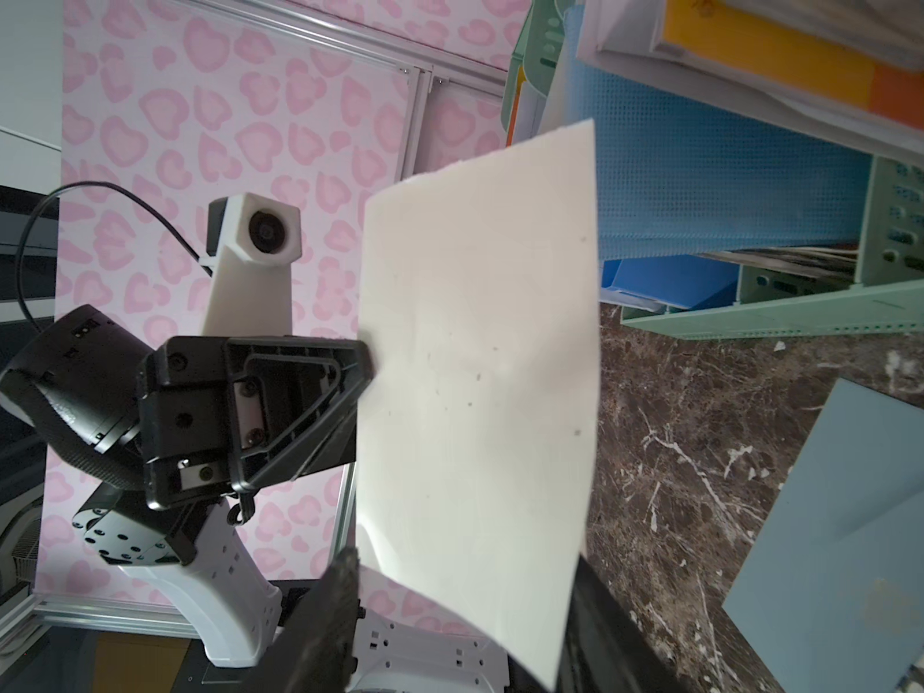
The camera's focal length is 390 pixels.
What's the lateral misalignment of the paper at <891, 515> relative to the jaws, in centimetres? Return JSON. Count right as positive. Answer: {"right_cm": 29.1}
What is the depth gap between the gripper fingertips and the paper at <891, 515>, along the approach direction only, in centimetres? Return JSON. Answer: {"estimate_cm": 12.4}
